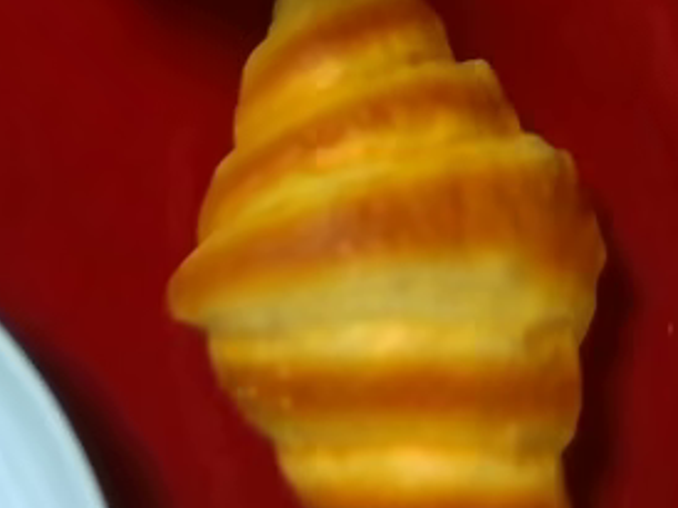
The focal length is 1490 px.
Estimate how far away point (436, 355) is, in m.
0.271
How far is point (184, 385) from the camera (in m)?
0.316
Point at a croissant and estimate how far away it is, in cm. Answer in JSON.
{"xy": [394, 333], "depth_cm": 27.0}
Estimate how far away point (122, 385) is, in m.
0.316
